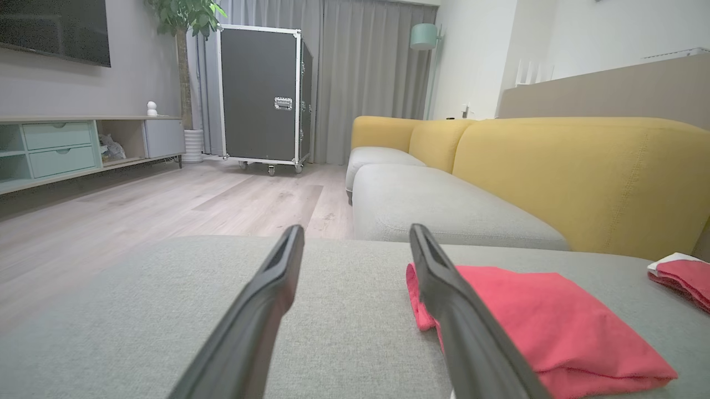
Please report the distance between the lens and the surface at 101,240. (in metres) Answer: 1.159 m
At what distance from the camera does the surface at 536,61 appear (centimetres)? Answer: 171.4 cm
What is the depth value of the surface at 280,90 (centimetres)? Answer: 242.7 cm
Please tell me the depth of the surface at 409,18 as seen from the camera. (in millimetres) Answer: 3301 mm
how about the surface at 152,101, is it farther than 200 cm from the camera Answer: Yep
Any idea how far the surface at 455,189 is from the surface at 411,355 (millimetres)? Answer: 874 mm
